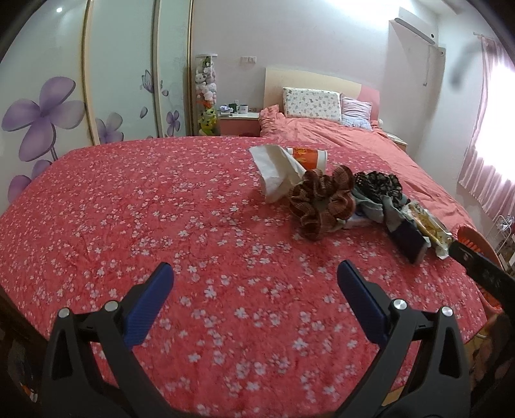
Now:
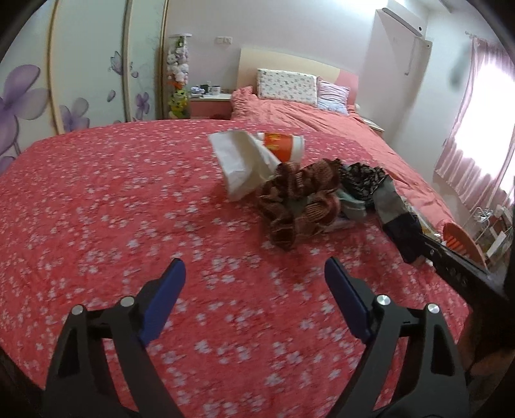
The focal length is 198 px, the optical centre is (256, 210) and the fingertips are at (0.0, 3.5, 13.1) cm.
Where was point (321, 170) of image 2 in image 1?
[338, 175]
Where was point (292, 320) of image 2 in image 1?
[316, 295]
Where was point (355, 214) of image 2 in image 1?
[373, 213]
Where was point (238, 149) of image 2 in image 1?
[272, 160]
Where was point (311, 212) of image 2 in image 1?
[332, 208]
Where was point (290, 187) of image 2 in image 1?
[315, 188]
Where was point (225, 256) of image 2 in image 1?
[262, 244]
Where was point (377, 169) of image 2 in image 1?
[391, 176]
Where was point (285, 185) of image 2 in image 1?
[311, 187]
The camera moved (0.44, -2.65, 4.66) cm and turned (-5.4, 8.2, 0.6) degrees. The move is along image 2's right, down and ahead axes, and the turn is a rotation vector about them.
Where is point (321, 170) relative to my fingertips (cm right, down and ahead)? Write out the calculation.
In image 1: (338, 175)
Lens distortion: too large to triangulate
Depth ≈ 18.1 cm
Right of the camera ≈ 6.2 cm
Down from the camera ≈ -3.8 cm
From the fingertips = (right, down, depth) − fingertips = (6.2, -3.8, 18.1) − (0.0, 3.5, 13.1) = (6.2, -7.3, 5.0) cm
Between the fingers? no
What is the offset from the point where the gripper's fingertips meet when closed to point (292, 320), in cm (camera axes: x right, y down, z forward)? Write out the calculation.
In image 1: (316, 295)
Lens distortion: too large to triangulate
Depth ≈ 14.8 cm
Right of the camera ≈ 3.0 cm
Down from the camera ≈ 9.4 cm
From the fingertips = (right, down, depth) − fingertips = (3.0, 9.4, 14.8) − (0.0, 3.5, 13.1) = (3.0, 5.9, 1.7) cm
Between the fingers? no
